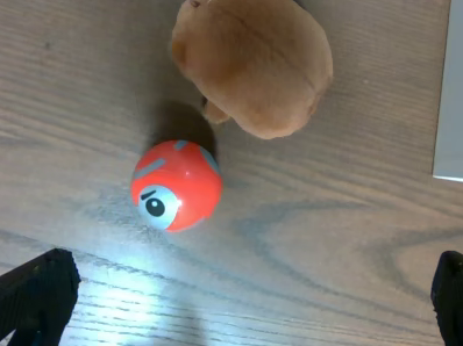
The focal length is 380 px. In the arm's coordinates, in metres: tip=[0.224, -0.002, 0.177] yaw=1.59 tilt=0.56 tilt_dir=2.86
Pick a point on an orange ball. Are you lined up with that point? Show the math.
Orange ball: pixel (178, 185)
Where the gripper would land: (204, 209)
Error right in the picture ≈ -0.016 m
Error up in the picture ≈ 0.015 m
Picture right, in the arm's axes = (cos(yaw), sin(yaw)) = (cos(1.59), sin(1.59)) = (-0.019, 1.000)
Picture up, in the arm's axes = (-sin(yaw), cos(yaw)) = (-1.000, -0.019)
Move = error right × picture right + error up × picture up = -0.016 × (-0.019, 1.000) + 0.015 × (-1.000, -0.019) = (-0.015, -0.016) m
New position = tip + move = (0.224, -0.002) + (-0.015, -0.016) = (0.209, -0.018) m
Distance to move = √((-0.015)² + (-0.016)²) = 0.022 m
Lined up (within 0.02 m)? 0.022 ≥ 0.02, so no
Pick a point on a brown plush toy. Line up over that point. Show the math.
Brown plush toy: pixel (250, 45)
Where the gripper would land: (204, 209)
Error right in the picture ≈ 0.022 m
Error up in the picture ≈ 0.095 m
Picture right, in the arm's axes = (cos(yaw), sin(yaw)) = (cos(1.59), sin(1.59)) = (-0.019, 1.000)
Picture up, in the arm's axes = (-sin(yaw), cos(yaw)) = (-1.000, -0.019)
Move = error right × picture right + error up × picture up = 0.022 × (-0.019, 1.000) + 0.095 × (-1.000, -0.019) = (-0.095, 0.020) m
New position = tip + move = (0.224, -0.002) + (-0.095, 0.020) = (0.129, 0.018) m
Distance to move = √((-0.095)² + 0.020²) = 0.097 m
Already lined up (within 0.02 m)? 0.097 ≥ 0.02, so no
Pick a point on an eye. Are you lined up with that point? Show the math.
Eye: pixel (159, 202)
Where the gripper would land: (204, 209)
Error right in the picture ≈ -0.027 m
Error up in the picture ≈ 0.005 m
Picture right, in the arm's axes = (cos(yaw), sin(yaw)) = (cos(1.59), sin(1.59)) = (-0.019, 1.000)
Picture up, in the arm's axes = (-sin(yaw), cos(yaw)) = (-1.000, -0.019)
Move = error right × picture right + error up × picture up = -0.027 × (-0.019, 1.000) + 0.005 × (-1.000, -0.019) = (-0.004, -0.027) m
New position = tip + move = (0.224, -0.002) + (-0.004, -0.027) = (0.220, -0.029) m
Distance to move = √((-0.004)² + (-0.027)²) = 0.027 m
Lined up (within 0.02 m)? 0.027 ≥ 0.02, so no
